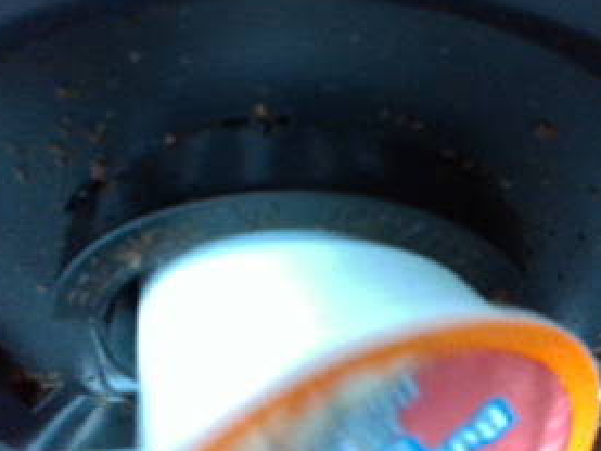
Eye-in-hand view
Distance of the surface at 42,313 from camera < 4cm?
no
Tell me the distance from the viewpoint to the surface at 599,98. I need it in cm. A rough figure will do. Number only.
6
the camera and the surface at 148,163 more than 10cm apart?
no
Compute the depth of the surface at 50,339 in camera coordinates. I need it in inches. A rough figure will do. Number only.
4
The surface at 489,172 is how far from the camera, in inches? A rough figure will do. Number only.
3
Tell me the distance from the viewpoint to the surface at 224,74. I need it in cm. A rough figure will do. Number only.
6
